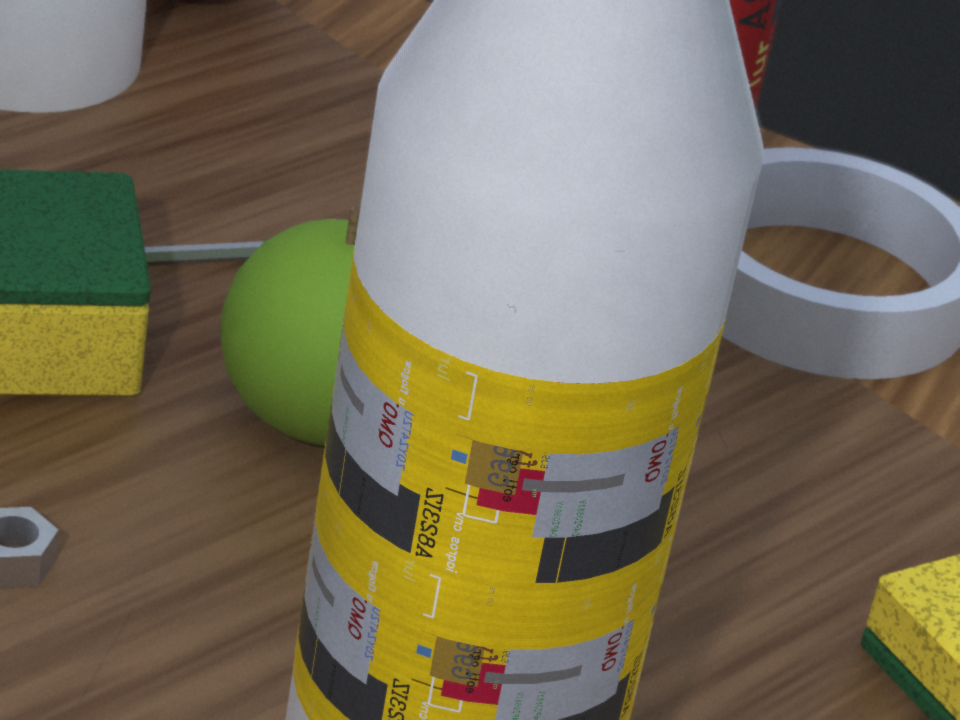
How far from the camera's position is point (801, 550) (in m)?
0.75

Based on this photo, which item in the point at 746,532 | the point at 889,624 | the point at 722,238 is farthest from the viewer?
the point at 746,532

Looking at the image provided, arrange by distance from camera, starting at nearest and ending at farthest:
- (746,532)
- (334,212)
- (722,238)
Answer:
(722,238) → (746,532) → (334,212)

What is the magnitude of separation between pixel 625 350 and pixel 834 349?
0.971 feet

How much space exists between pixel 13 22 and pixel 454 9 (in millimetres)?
369

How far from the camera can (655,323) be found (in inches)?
20.77

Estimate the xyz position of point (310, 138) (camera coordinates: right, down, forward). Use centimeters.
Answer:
(-5.4, -7.1, 88.8)

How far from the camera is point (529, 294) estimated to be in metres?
0.52

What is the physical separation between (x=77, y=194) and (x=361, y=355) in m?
0.24

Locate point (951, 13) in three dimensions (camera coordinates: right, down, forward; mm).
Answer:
(419, -308, 2470)

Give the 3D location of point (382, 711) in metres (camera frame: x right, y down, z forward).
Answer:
(-0.020, 0.074, 0.583)

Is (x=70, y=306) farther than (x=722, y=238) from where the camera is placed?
Yes

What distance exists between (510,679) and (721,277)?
0.10m

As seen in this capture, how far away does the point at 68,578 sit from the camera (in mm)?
693

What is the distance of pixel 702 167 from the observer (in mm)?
516

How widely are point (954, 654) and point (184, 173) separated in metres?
0.30

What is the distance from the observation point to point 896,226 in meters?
0.88

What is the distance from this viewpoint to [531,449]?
538 mm

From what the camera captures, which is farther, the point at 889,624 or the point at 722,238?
the point at 889,624

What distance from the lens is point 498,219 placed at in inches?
20.13

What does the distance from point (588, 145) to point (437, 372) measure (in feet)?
0.19

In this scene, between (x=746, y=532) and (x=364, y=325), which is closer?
(x=364, y=325)

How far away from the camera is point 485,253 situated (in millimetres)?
516
